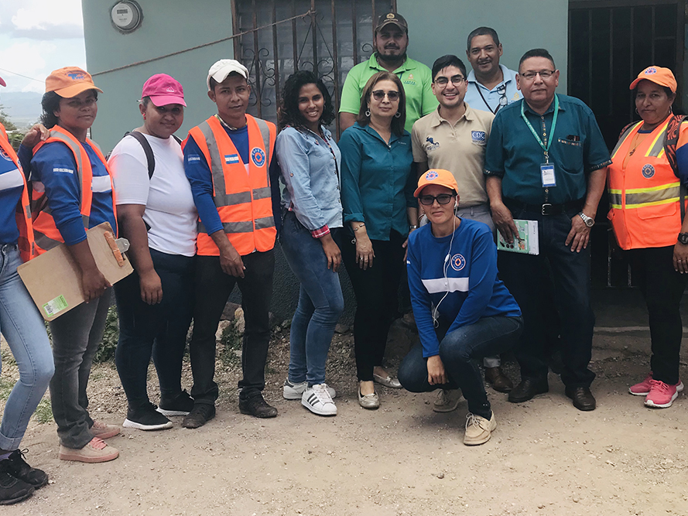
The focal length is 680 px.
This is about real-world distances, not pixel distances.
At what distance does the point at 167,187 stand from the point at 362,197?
44.8 inches

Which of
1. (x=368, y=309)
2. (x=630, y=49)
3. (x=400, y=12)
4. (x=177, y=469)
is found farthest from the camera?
(x=630, y=49)

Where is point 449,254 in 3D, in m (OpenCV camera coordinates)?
(0.56, -0.02, 3.63)

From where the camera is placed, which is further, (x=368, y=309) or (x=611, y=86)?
(x=611, y=86)

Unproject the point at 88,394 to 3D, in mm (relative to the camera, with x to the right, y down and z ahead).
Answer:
(-1702, 909, 4642)

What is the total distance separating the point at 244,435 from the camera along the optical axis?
3729 mm

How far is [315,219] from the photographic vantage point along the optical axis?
3834 mm

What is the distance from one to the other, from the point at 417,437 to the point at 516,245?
125 centimetres

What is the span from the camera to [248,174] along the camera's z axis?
373cm

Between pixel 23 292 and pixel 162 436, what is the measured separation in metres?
1.16

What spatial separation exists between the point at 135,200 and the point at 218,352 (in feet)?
6.92

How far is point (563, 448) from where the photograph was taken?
340cm

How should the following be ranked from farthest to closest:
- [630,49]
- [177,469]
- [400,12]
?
[630,49] → [400,12] → [177,469]

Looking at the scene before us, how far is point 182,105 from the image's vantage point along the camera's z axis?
364cm

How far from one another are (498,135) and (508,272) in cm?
81

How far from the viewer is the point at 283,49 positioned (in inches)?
218

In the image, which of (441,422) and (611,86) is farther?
(611,86)

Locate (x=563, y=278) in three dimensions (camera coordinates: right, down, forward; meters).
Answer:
(1.28, 0.12, 3.95)

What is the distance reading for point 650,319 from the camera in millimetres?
3951

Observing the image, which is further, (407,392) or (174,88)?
(407,392)

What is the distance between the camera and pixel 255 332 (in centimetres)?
398

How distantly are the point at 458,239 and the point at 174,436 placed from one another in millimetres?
1867

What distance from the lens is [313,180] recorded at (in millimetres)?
3930
